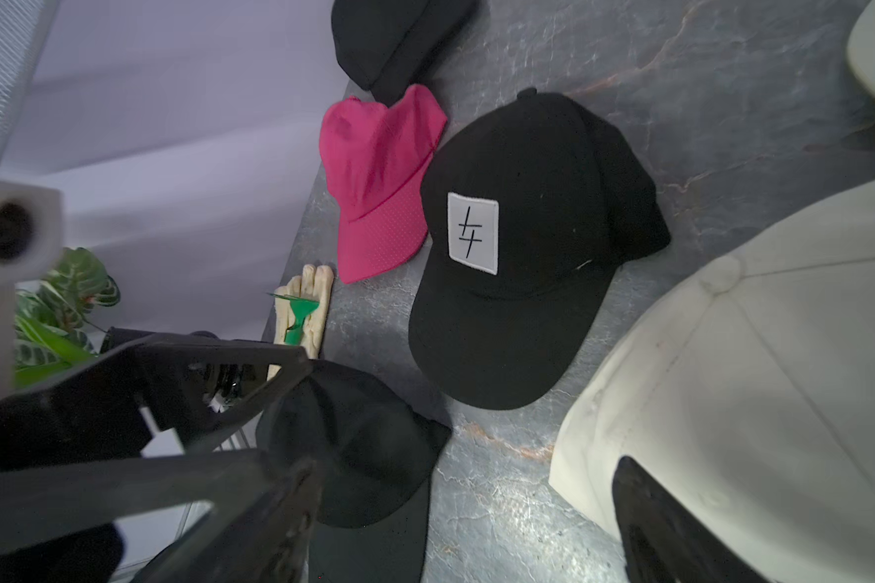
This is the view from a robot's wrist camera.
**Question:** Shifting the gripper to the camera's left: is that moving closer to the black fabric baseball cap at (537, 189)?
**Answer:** no

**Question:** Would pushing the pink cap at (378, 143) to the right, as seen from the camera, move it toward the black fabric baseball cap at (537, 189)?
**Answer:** yes

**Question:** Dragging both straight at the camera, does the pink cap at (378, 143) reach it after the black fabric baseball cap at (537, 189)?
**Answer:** yes

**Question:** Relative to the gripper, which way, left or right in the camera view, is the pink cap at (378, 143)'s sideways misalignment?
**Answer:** left

